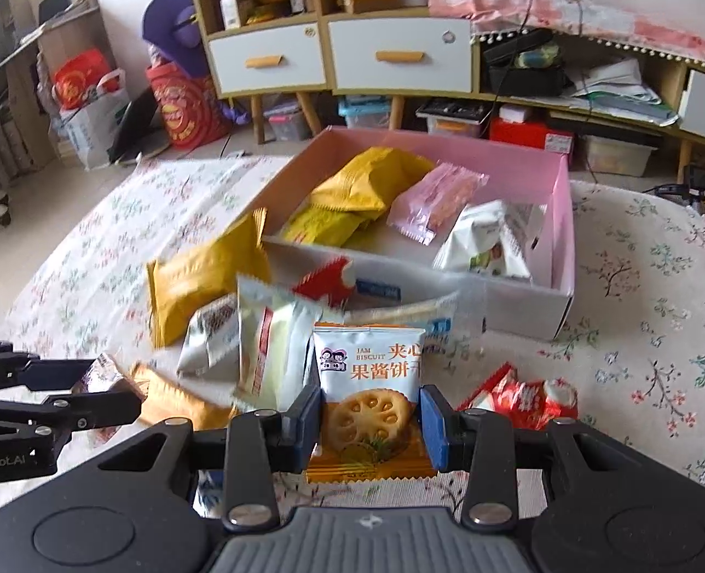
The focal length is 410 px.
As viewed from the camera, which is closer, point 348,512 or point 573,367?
point 348,512

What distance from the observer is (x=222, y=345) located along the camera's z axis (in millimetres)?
239

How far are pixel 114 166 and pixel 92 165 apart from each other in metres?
0.15

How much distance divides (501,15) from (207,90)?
0.98 m

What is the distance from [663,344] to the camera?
0.23 metres

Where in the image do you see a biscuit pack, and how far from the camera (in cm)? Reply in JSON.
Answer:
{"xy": [369, 391], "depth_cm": 13.7}

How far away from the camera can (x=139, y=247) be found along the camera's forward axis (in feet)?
1.30

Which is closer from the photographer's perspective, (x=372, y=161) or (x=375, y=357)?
(x=375, y=357)

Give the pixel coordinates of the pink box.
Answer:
[562,213]

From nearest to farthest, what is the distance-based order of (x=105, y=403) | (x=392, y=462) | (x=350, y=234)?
(x=392, y=462) < (x=105, y=403) < (x=350, y=234)

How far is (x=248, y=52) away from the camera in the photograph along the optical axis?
1.01m

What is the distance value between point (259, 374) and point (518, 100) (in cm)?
95.1

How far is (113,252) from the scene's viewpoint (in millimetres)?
401

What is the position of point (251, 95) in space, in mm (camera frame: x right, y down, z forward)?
(-314, -590, 1134)

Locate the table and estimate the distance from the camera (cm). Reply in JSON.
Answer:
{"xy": [673, 366], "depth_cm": 21.5}

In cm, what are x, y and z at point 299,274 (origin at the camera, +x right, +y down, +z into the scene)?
(-3.8, -0.9, 29.1)

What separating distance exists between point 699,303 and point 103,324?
1.705 ft

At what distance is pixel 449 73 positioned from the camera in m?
0.90

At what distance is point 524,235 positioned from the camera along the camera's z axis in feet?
0.86

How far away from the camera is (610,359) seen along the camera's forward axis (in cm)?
23.0
